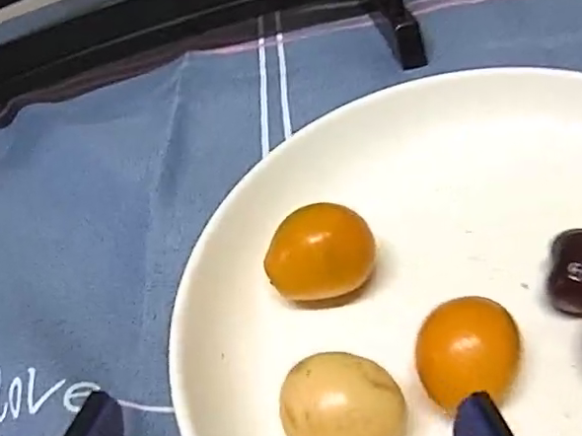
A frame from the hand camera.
estimated 3D distance, the white oval plate located at (x=470, y=170) to the yellow fruit located at (x=322, y=251) = 9.1 cm
depth to the white oval plate = 26.4 cm
gripper opening for the yellow fruit located at (x=322, y=251) = 4.2 cm
